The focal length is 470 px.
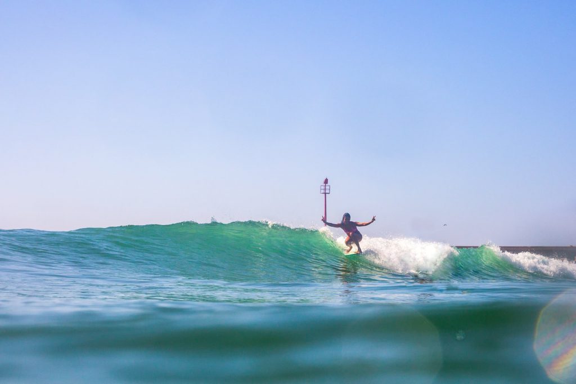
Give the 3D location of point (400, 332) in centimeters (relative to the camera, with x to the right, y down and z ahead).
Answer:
(82, 102, 340)

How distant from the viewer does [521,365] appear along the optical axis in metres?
2.86

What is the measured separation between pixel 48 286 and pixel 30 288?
0.36 metres

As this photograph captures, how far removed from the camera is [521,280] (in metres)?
12.9

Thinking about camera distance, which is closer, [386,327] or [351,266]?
[386,327]

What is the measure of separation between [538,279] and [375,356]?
12.8 m

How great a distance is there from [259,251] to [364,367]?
11.9 metres

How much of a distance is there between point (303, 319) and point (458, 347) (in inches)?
45.7

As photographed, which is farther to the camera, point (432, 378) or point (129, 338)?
point (129, 338)

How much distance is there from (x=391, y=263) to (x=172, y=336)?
11.8 m

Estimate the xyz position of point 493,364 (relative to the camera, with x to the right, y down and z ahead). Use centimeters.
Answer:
(124, 104, 284)

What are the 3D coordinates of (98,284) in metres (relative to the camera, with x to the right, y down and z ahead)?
(-2.58, 1.26, 6.38)

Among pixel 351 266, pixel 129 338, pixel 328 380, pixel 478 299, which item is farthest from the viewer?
pixel 351 266

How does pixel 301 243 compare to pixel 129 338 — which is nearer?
pixel 129 338

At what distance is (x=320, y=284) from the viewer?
8.08m

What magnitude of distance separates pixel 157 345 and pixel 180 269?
23.9 ft

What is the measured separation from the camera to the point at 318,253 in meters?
15.4

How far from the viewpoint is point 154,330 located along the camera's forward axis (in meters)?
3.29

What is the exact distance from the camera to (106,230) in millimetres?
16219

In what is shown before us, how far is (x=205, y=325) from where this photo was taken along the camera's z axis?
346cm

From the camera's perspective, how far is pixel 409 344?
3148 mm

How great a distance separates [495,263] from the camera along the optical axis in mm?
16812

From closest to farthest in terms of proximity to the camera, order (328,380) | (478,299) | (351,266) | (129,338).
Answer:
(328,380), (129,338), (478,299), (351,266)
